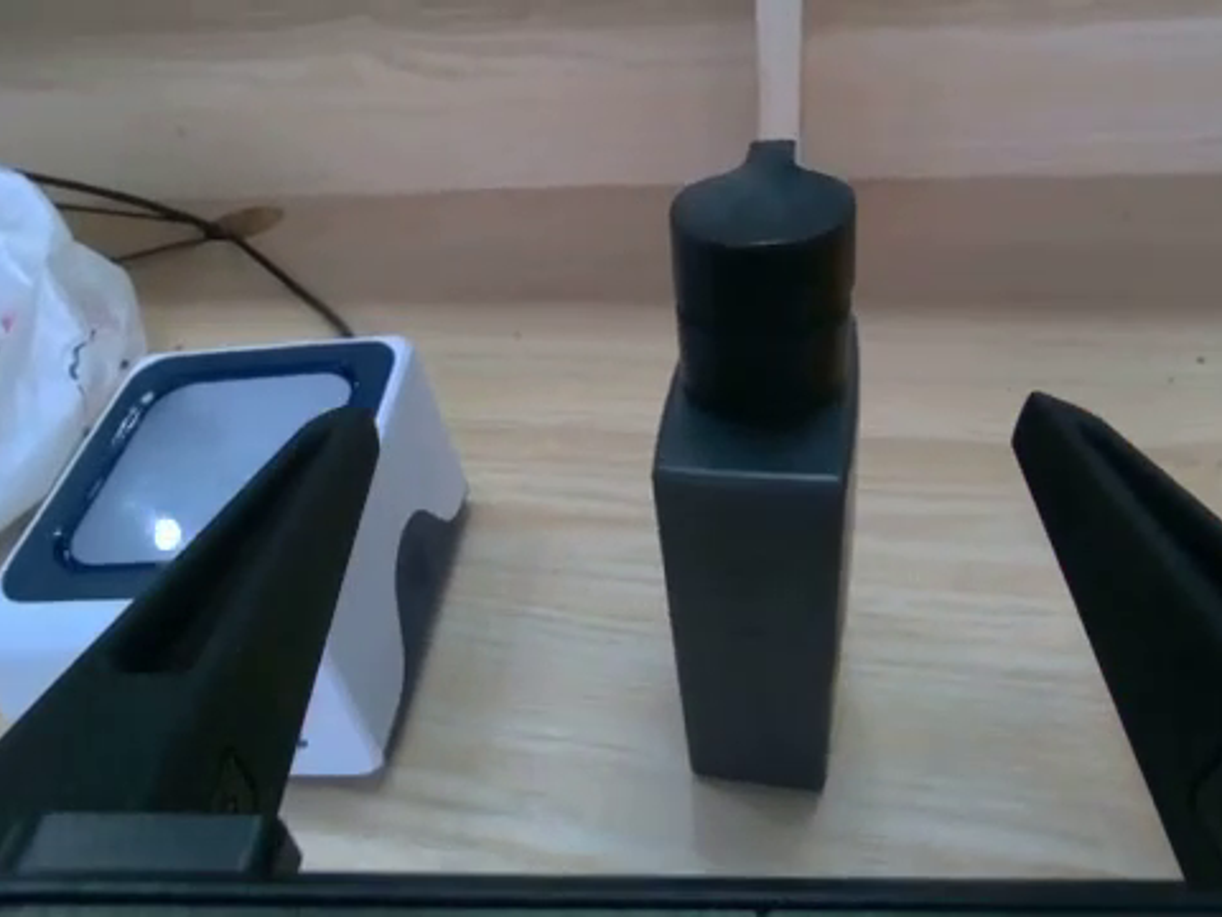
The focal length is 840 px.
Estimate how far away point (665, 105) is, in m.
0.454
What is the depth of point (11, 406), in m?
0.312
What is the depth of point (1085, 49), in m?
0.381
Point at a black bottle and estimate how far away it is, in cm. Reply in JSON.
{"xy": [759, 419], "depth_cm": 14.9}
